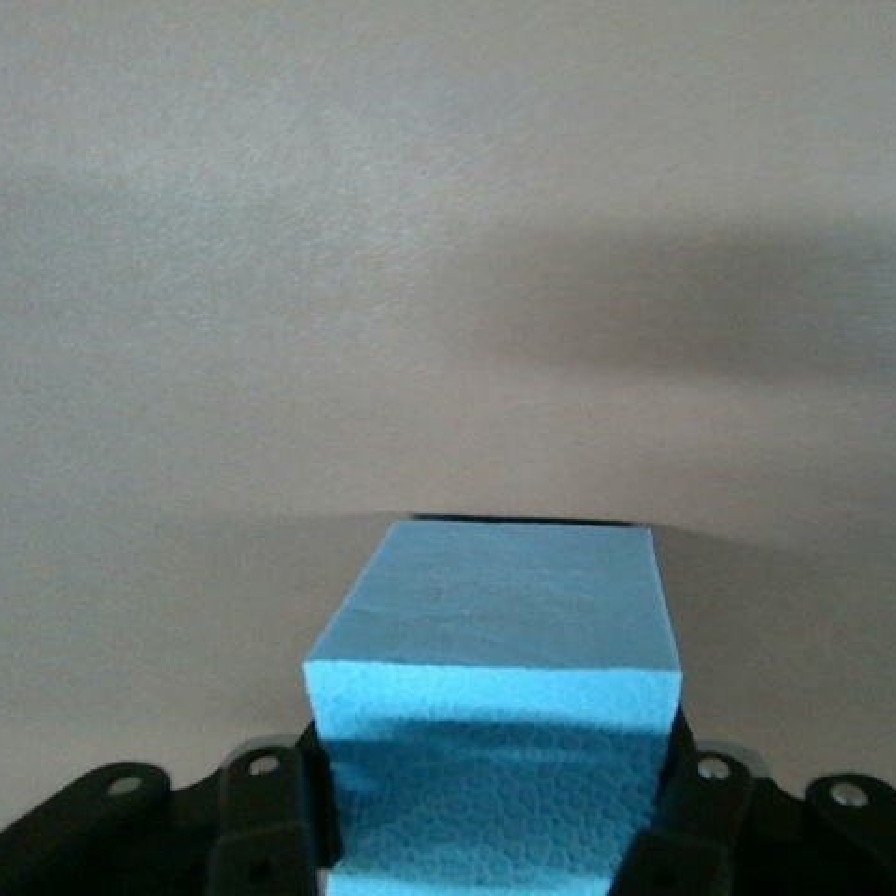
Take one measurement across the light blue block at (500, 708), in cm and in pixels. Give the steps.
Physical size ~ 6.0 cm
Edge pixels: (314, 708), (676, 708)
Size in the image = 676 - 314 = 362 px
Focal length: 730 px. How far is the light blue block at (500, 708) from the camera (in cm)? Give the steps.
Distance from the camera = focal length * physical size / size in the image = 730 * 6.0 / 362 = 12.1 cm
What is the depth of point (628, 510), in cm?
16.5
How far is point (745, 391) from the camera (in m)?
0.16
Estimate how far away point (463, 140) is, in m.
0.15
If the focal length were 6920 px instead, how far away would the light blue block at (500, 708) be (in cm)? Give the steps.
Distance from the camera = focal length * physical size / size in the image = 6920 * 6.0 / 362 = 114.7 cm
